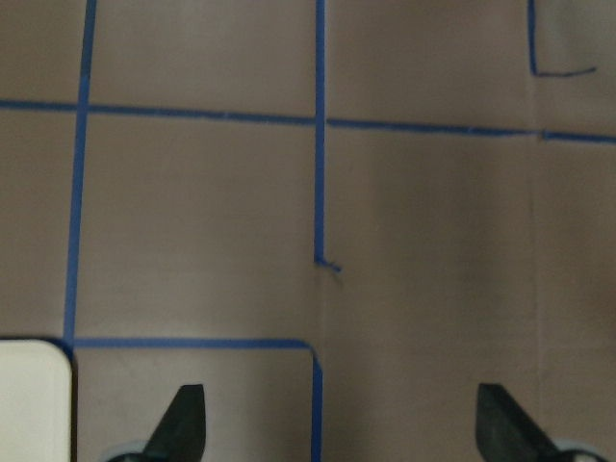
Estimate the distance between the camera and the point at (531, 426). [centimeters] Number only. 11.7
How far back from the lens is the point at (577, 299), in centimeters? Number only. 48.6
what's the real distance the point at (310, 298) to the point at (531, 426)
[centimeters] Number only. 34.3
Give me the range from the camera to the point at (306, 437). [centimeters] Number only. 44.4
Estimate depth: the point at (436, 229). [centimeters] Number only. 47.3
the depth at the point at (310, 298), in centimeters? Number only. 45.4
